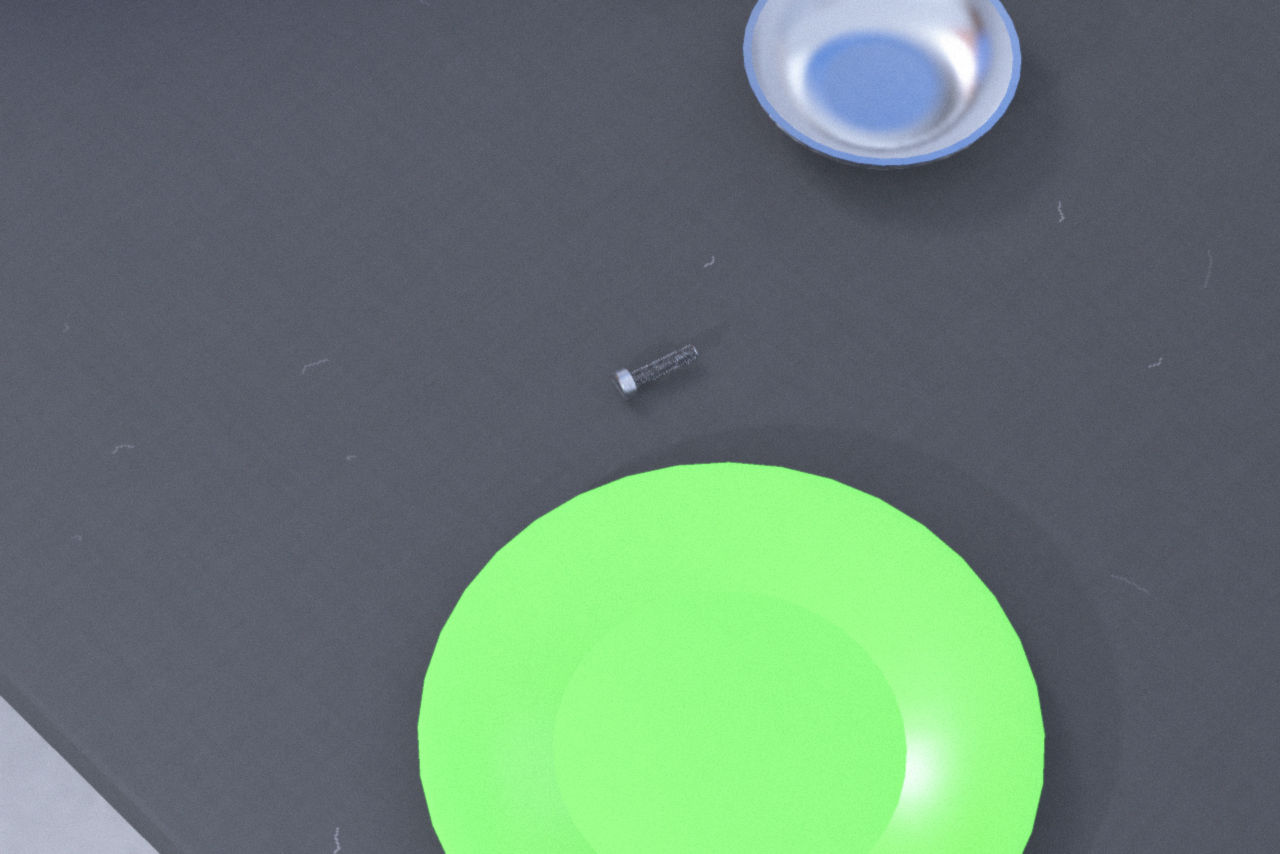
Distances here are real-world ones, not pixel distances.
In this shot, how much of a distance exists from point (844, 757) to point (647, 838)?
0.230 ft

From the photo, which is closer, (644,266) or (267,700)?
(267,700)

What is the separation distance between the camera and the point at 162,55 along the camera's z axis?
1.236 meters

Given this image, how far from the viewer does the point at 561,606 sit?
110.5 cm

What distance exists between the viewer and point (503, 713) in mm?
1084

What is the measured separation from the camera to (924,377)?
1167 millimetres

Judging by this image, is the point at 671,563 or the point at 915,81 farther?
the point at 915,81

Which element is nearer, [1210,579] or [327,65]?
[1210,579]

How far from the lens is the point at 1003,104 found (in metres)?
1.201

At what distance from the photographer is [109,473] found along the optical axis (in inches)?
44.94

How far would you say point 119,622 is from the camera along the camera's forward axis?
1111 millimetres

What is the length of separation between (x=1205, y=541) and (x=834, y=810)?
0.542 feet

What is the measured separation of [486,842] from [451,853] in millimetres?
12

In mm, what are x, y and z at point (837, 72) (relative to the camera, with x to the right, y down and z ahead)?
(73, -131, 1232)

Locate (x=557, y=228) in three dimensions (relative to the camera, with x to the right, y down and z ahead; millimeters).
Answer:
(-30, -71, 1198)

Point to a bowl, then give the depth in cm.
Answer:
(883, 75), 123.1 cm

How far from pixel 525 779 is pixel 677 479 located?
4.70 inches

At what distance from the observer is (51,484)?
3.737 ft
